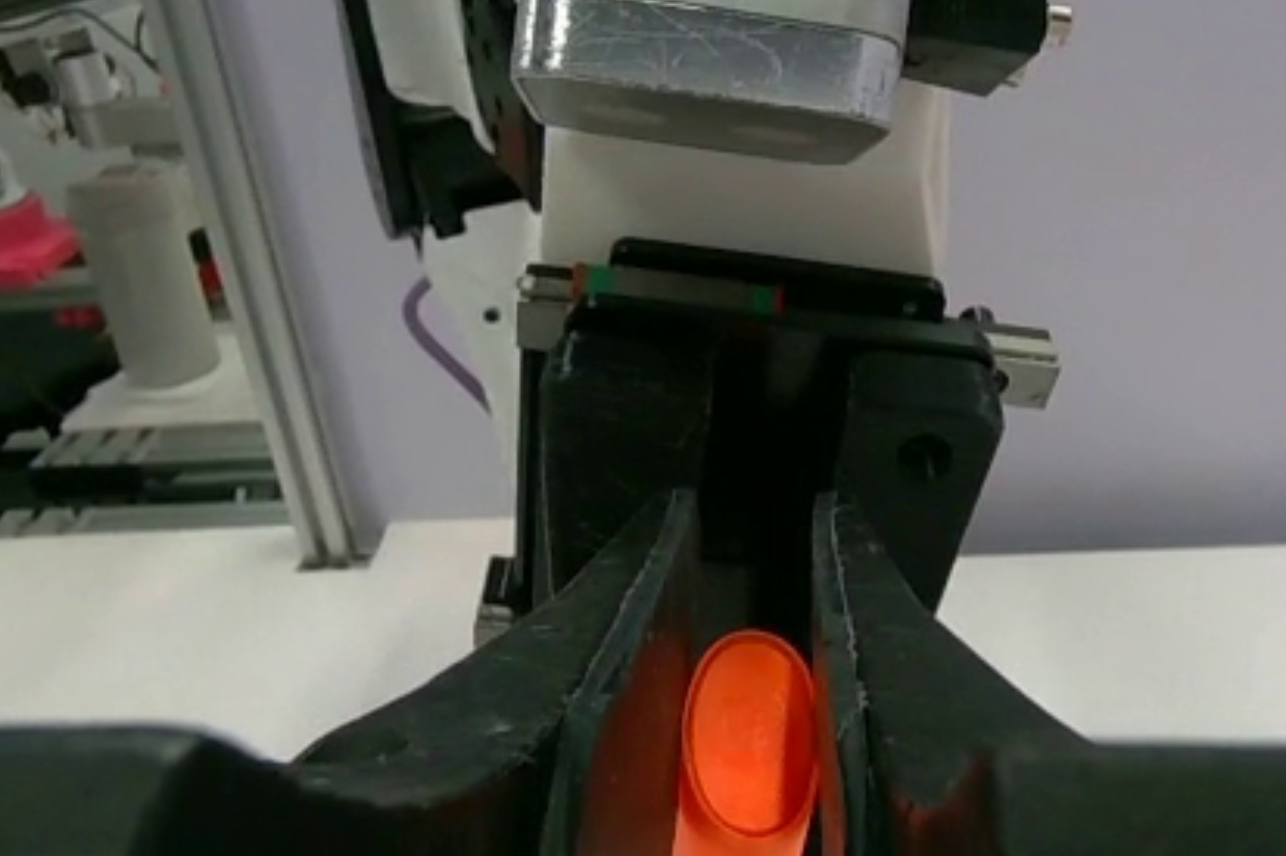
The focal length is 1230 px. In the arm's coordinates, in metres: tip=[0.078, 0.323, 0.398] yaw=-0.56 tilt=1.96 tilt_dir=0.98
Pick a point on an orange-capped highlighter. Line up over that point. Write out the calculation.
Orange-capped highlighter: pixel (748, 717)
Going straight down, the gripper lands at: (751, 524)
Gap right in the picture ≈ 0.001 m
Gap up in the picture ≈ -0.026 m
Picture right, in the arm's axes = (cos(yaw), sin(yaw)) = (cos(-0.56), sin(-0.56)) = (0.847, -0.531)
Picture up, in the arm's axes = (-sin(yaw), cos(yaw)) = (0.531, 0.847)
Move = gap right × picture right + gap up × picture up = 0.001 × (0.847, -0.531) + (-0.026) × (0.531, 0.847) = (-0.013, -0.023) m
Goal = tip + move = (0.078, 0.323) + (-0.013, -0.023) = (0.065, 0.300) m
Distance to move = √((-0.013)² + (-0.023)²) = 0.026 m
Lined up before moving (within 0.02 m)? 0.026 ≥ 0.02, so no
